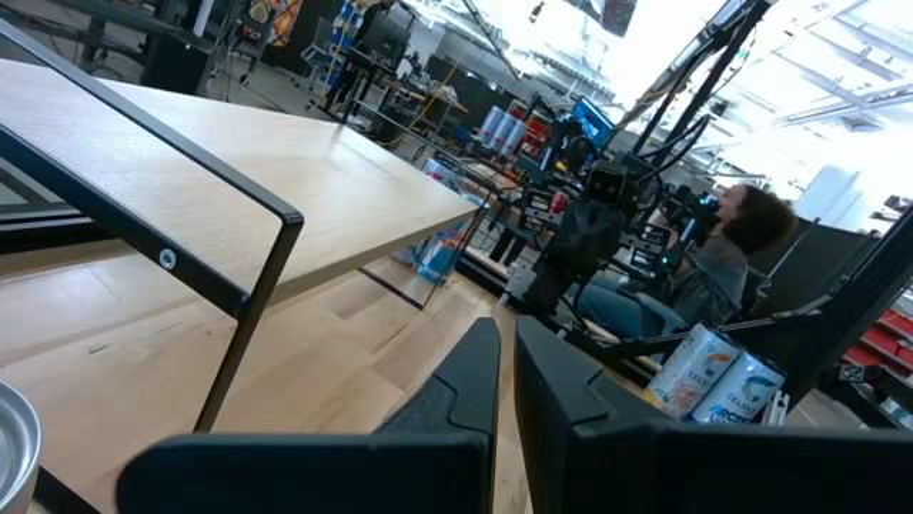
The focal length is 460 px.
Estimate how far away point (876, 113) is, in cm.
370.1
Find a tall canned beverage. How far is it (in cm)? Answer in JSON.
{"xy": [705, 354], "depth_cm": 56.1}
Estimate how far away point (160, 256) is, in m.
0.17
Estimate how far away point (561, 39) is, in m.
4.47
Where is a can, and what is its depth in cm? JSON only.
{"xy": [739, 394], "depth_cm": 55.4}
